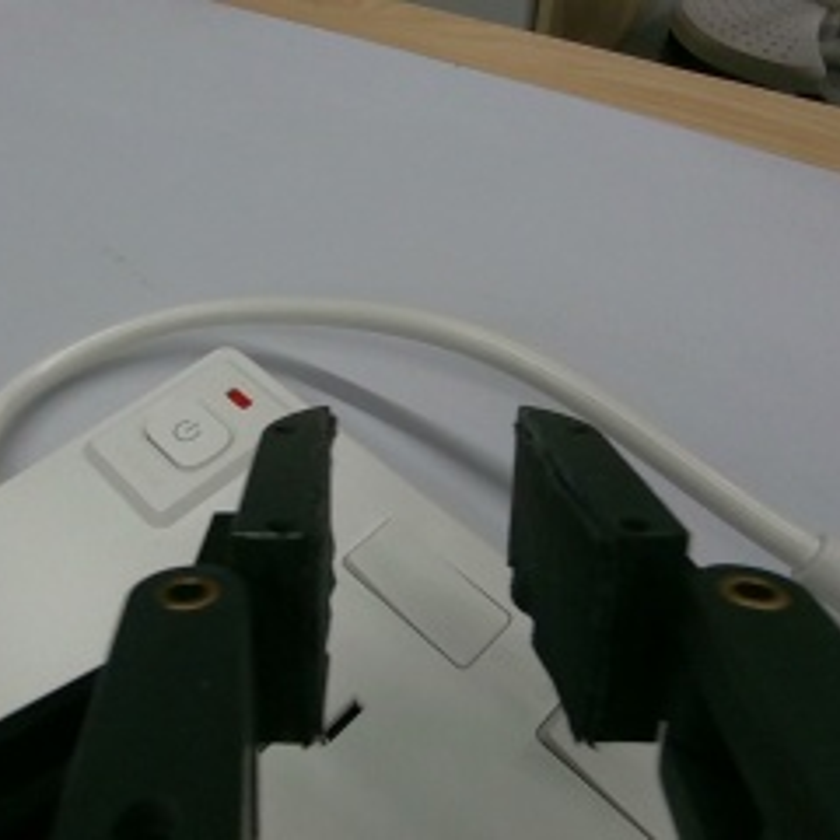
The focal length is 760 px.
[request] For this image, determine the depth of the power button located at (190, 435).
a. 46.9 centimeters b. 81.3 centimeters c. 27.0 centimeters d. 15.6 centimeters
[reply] d. 15.6 centimeters
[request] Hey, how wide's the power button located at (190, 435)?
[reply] 1.2 centimeters
